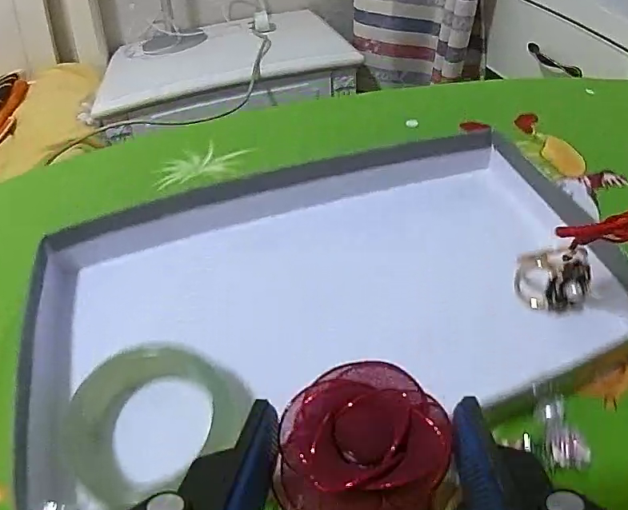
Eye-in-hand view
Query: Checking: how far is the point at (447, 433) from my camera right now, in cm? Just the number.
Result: 10.3
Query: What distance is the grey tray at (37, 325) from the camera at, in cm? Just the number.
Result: 21.8
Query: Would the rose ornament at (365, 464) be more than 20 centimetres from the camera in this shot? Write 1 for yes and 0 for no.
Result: 0
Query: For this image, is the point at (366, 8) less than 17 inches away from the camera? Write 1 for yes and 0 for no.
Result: 0
